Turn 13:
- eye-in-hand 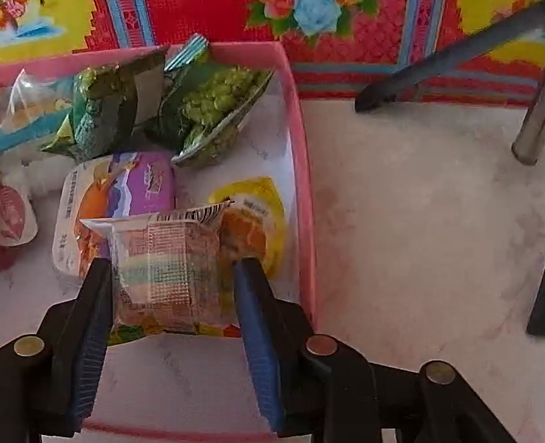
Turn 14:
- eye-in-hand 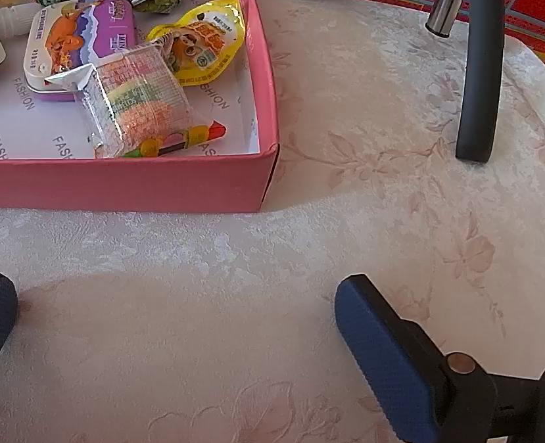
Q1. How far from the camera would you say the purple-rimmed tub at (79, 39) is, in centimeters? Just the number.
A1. 13.6

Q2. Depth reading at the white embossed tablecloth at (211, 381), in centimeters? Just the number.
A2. 10.6

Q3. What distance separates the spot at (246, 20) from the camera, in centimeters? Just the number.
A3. 15.1

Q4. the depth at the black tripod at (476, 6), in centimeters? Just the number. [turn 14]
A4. 14.8

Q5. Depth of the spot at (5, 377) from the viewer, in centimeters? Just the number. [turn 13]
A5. 5.9

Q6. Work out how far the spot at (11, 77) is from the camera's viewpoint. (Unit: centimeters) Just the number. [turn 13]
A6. 18.6

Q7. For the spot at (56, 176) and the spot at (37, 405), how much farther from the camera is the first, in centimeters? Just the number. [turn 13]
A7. 10.0

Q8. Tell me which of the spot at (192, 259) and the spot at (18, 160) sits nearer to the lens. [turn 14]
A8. spot at (18, 160)

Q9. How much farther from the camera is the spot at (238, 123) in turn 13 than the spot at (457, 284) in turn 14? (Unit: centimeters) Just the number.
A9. 3.0

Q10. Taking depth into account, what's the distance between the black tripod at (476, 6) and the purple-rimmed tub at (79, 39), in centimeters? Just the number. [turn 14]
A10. 17.5

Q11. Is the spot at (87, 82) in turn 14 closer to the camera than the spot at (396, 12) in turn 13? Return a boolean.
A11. true

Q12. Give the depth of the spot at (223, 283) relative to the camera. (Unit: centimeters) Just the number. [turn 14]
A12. 12.1

